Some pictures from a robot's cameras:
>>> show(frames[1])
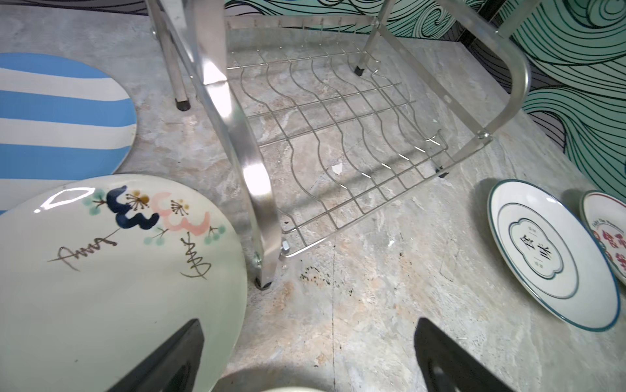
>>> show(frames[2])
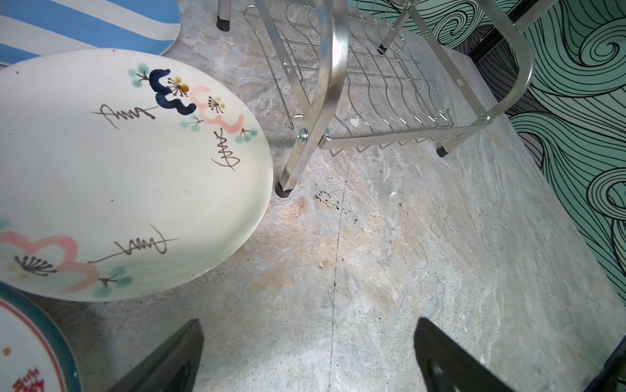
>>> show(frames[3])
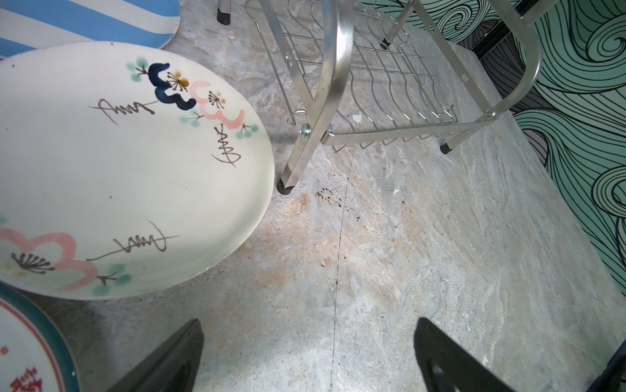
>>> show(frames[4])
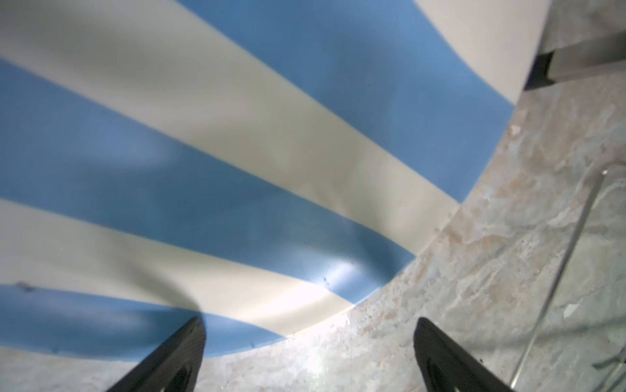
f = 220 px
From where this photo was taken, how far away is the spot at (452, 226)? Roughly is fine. approx. 13 cm
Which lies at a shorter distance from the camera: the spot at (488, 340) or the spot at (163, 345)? the spot at (163, 345)
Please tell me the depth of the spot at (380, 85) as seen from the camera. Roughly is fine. approx. 10 cm
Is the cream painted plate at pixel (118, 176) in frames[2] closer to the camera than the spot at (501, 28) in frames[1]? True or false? true
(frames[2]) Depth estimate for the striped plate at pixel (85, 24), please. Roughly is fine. approx. 21 cm
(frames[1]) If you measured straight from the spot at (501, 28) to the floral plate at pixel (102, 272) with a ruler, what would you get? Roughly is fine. approx. 44 cm
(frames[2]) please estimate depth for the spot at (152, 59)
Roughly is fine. approx. 20 cm
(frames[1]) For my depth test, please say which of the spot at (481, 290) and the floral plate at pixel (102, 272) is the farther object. the spot at (481, 290)
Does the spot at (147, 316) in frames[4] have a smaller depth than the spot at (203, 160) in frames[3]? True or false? true
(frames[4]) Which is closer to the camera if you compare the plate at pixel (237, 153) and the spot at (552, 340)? the plate at pixel (237, 153)
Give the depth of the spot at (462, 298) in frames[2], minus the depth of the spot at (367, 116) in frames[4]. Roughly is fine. 17 cm
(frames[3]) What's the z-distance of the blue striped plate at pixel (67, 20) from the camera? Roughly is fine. approx. 20 cm
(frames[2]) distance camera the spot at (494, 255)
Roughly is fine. approx. 34 cm
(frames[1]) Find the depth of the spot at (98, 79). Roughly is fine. approx. 25 cm
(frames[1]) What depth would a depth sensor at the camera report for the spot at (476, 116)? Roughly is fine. approx. 46 cm
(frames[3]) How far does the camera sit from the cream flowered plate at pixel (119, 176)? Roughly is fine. approx. 16 cm
